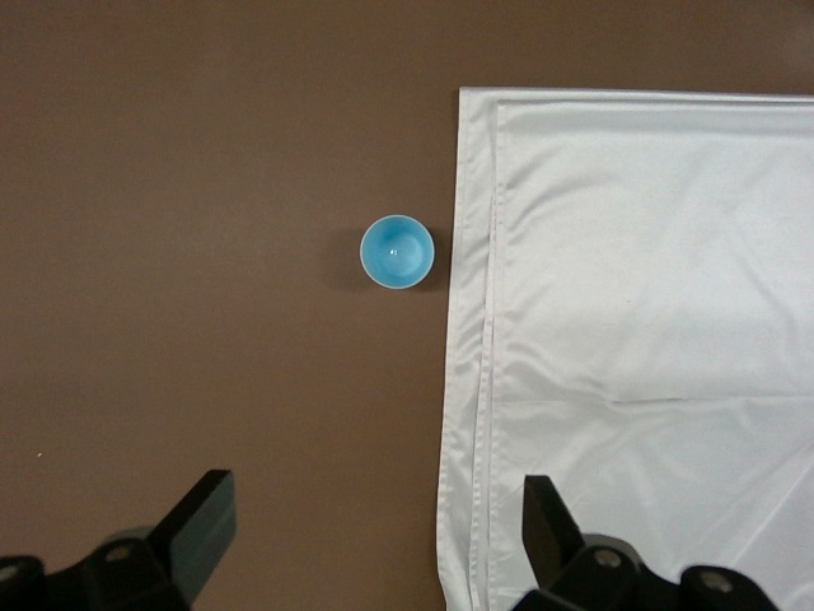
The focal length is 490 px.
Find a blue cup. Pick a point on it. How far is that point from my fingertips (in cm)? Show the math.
Where the fingertips would meet: at (380, 497), depth ≈ 16.4 cm
Blue cup: at (397, 251), depth ≈ 59.1 cm
Ahead = object depth - fingertip depth = 59.1 - 16.4 = 42.7 cm
Right of the fingertips ≈ -0.6 cm
Down from the fingertips ≈ -13.4 cm
Total distance = √(ahead² + right² + down²) = √(42.7² + (-0.6)² + (-13.4)²) = 44.8 cm
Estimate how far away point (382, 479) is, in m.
0.614
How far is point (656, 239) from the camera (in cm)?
58.2
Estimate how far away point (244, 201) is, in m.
0.594
